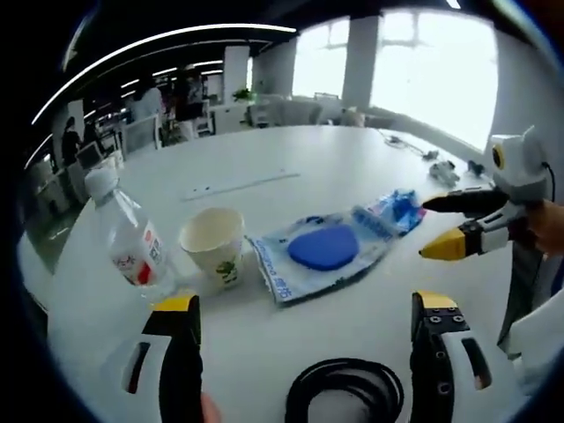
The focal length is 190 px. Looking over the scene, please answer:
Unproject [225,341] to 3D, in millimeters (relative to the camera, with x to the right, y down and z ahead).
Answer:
(-80, 132, 156)

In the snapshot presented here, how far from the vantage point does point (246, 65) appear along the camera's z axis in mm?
3838

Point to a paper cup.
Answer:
[213,247]

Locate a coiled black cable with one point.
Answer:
(345,395)

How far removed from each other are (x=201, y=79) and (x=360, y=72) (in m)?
2.239

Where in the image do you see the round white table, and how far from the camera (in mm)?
(334, 176), 476 mm

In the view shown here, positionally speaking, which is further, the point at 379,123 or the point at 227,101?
the point at 227,101

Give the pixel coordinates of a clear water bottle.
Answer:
(131, 236)

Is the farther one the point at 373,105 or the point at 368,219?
the point at 373,105

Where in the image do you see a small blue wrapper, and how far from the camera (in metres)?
(393, 211), 0.314 metres

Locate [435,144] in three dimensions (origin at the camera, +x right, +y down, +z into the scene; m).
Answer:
(1.608, -0.872, 1.663)

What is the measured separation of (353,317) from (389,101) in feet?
8.956

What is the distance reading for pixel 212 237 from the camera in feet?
0.670

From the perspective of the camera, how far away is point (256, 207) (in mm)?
346

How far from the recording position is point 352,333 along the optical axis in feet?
0.569

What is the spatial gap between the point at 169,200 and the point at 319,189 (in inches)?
13.73

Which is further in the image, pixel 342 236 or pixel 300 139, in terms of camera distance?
pixel 300 139

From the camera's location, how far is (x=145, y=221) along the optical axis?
5.12 inches

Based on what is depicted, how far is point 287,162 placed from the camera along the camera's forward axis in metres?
0.533

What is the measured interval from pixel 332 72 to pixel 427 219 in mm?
3496

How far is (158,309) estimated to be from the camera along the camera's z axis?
0.069 m

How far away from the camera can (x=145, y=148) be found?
1297 mm
